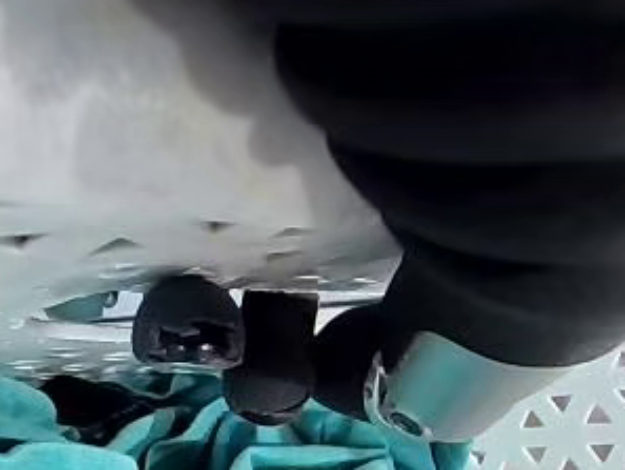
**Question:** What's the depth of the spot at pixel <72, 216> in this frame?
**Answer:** 0.069m

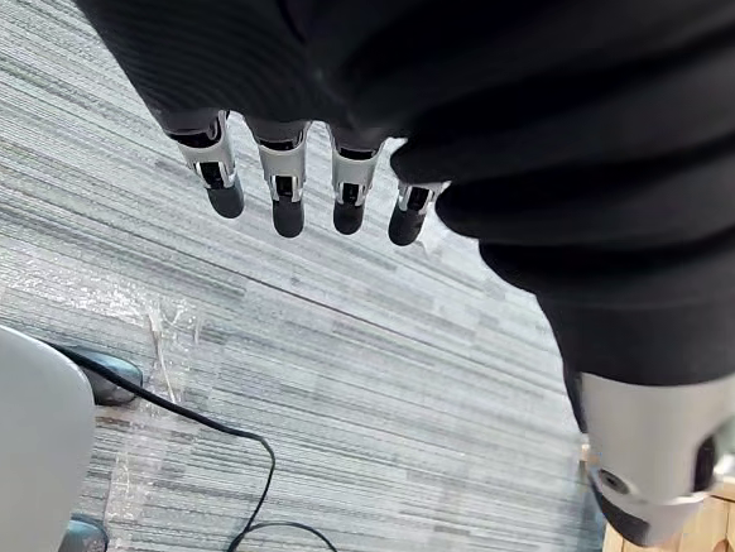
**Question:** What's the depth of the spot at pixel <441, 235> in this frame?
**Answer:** 0.777m

